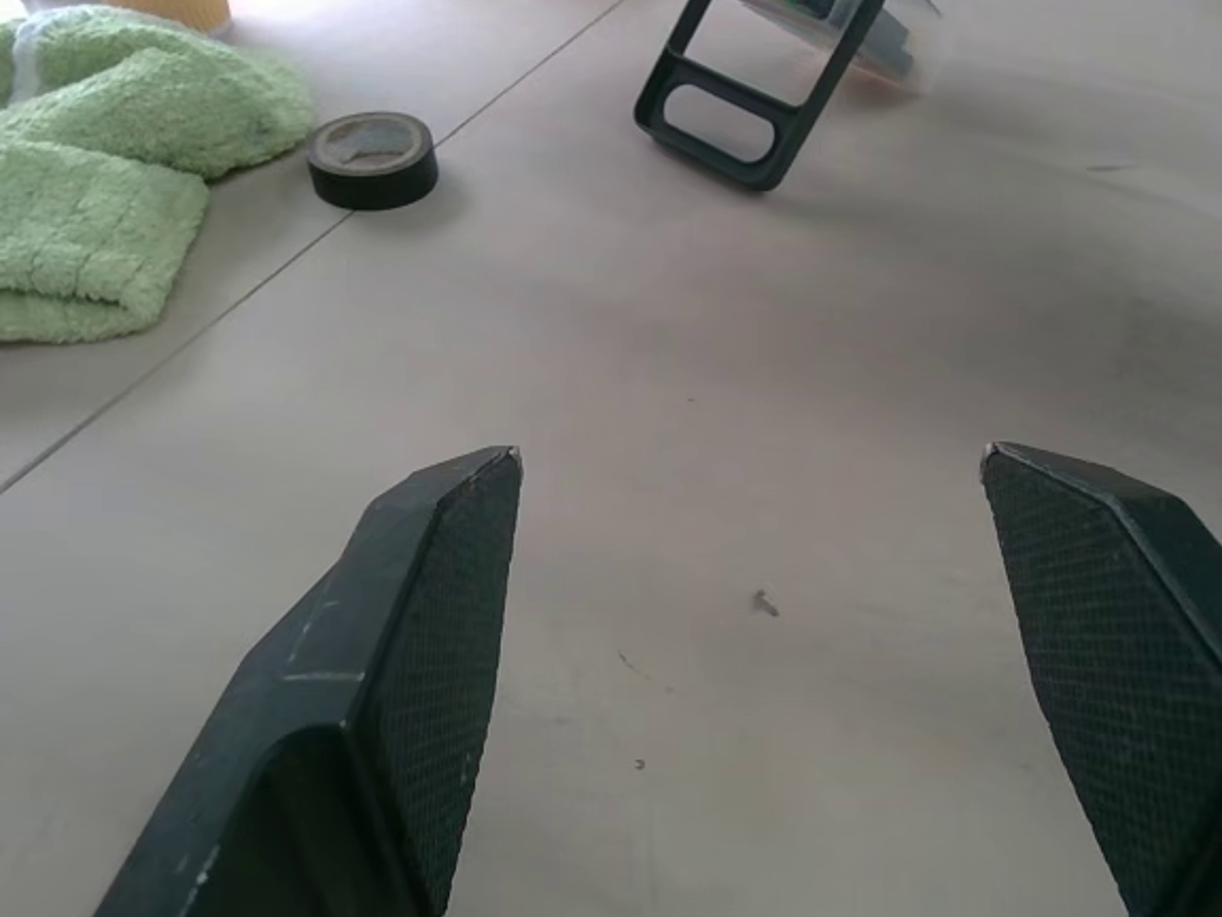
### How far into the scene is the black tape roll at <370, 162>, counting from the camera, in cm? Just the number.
33.0

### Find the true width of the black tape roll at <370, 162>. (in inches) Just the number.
1.9

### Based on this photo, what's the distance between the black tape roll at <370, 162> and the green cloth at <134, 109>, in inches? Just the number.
3.2

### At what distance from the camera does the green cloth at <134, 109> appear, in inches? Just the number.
11.9

